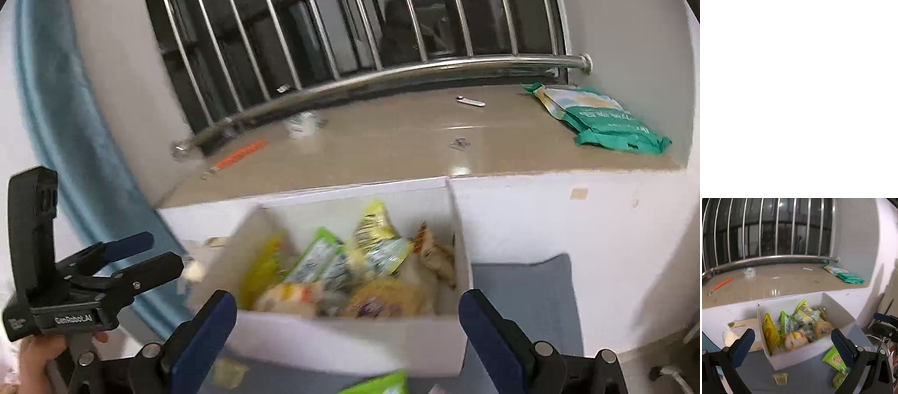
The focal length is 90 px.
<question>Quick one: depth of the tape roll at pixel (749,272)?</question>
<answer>About 493 mm</answer>
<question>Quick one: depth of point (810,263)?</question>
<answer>About 923 mm</answer>
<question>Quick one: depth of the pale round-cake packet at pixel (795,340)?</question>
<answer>About 246 mm</answer>
